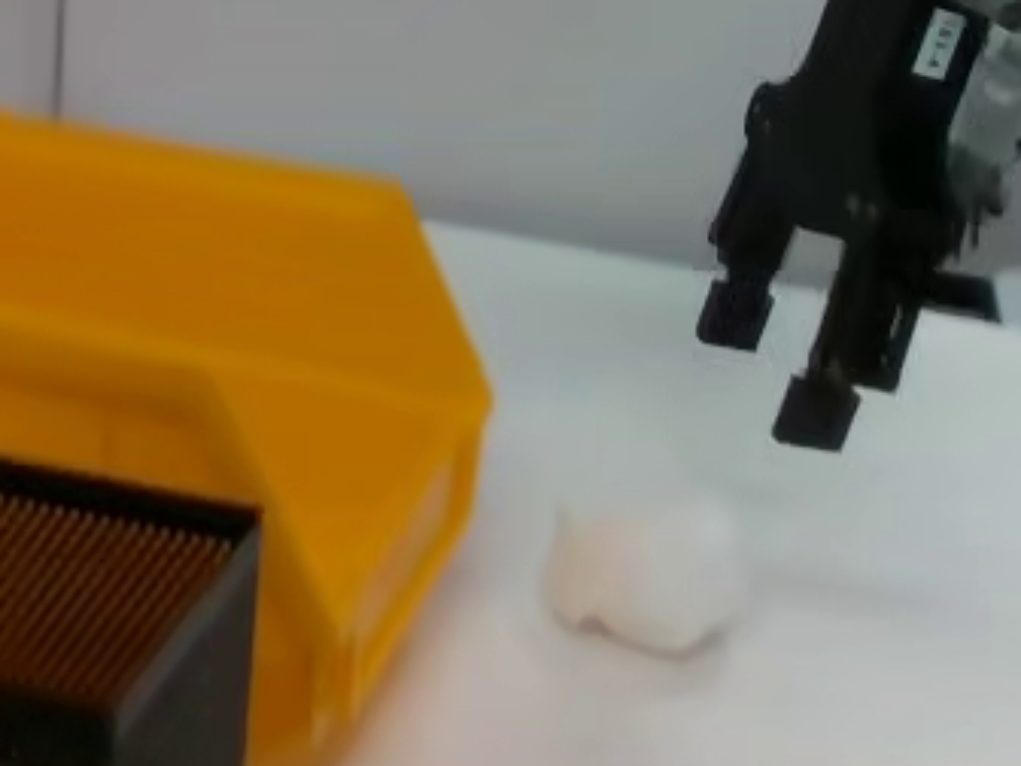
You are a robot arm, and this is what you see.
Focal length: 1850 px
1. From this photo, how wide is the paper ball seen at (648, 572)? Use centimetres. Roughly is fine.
About 6 centimetres
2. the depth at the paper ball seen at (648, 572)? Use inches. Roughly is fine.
About 21 inches
